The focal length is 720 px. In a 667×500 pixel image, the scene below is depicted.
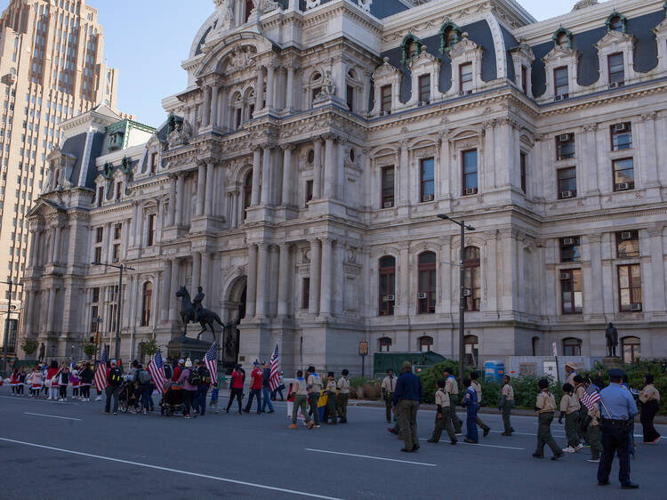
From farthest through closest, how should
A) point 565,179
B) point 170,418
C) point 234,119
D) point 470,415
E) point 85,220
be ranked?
point 85,220, point 234,119, point 565,179, point 170,418, point 470,415

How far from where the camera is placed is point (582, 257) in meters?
43.4

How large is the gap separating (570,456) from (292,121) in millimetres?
36929

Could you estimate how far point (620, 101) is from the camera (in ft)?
142

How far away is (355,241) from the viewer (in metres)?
48.2

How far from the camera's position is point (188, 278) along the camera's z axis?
55656 mm

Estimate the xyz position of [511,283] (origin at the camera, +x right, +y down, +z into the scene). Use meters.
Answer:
(10.38, 1.94, 41.66)

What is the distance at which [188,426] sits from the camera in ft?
69.1

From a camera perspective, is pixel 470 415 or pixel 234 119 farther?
pixel 234 119

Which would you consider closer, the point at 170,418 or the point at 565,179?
the point at 170,418

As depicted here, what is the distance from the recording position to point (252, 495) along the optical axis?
10.4m

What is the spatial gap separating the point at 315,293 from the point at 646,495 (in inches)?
1392

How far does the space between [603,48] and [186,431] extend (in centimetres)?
3701

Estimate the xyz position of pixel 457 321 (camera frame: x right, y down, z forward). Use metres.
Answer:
(7.55, 4.36, 43.56)

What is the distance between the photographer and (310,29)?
51938 mm

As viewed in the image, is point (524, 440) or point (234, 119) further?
point (234, 119)

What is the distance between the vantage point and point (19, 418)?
862 inches

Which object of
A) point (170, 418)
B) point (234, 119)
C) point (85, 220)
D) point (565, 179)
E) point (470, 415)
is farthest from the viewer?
point (85, 220)

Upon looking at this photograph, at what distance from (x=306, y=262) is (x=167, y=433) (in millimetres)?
29993

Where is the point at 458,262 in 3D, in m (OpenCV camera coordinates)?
(7.71, 0.80, 44.12)

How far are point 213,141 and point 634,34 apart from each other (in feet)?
97.3

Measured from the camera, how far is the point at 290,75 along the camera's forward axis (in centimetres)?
5116

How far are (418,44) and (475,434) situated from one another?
37.1 m
